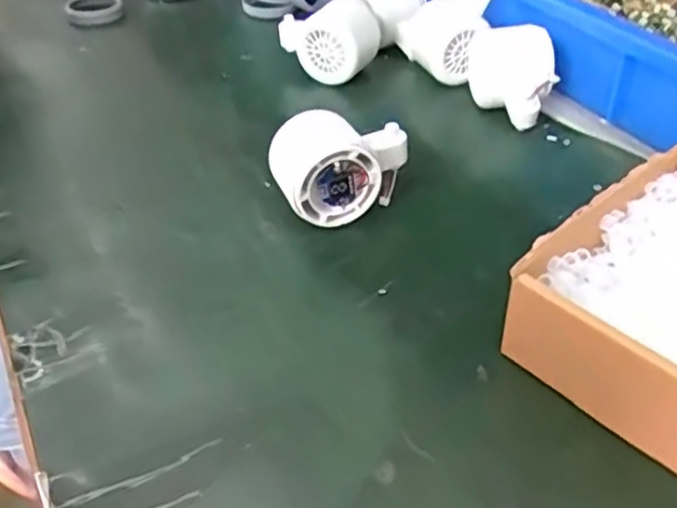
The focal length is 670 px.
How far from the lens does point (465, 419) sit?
0.312 meters

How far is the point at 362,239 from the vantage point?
1.371 feet

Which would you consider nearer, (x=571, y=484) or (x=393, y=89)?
(x=571, y=484)

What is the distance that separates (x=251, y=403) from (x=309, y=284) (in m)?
0.089

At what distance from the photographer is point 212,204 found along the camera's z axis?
0.449m

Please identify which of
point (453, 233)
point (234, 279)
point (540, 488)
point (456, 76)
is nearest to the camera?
point (540, 488)

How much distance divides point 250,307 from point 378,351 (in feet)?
0.251

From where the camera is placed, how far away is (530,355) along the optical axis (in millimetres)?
318

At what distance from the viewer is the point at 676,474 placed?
0.935ft

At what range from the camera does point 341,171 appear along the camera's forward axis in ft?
1.304

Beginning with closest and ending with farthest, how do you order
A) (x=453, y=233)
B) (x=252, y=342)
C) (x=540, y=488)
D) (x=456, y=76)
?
(x=540, y=488) → (x=252, y=342) → (x=453, y=233) → (x=456, y=76)

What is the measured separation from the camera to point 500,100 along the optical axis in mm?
511

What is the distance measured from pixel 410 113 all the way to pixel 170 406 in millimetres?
355

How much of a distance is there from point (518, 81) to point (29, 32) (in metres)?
0.499

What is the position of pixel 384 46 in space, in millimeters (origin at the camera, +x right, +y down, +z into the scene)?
(41, -184, 595)

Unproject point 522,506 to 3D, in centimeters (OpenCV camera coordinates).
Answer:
(7.6, 10.4, 27.8)

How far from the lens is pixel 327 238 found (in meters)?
0.416

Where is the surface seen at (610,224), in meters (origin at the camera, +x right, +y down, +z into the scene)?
(0.143, -0.015, 0.354)

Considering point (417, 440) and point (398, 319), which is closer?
point (417, 440)

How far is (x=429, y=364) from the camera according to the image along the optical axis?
0.336 metres

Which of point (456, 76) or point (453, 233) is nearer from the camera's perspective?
point (453, 233)

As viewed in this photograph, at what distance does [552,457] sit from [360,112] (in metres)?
0.362

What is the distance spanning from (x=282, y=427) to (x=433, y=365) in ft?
0.269
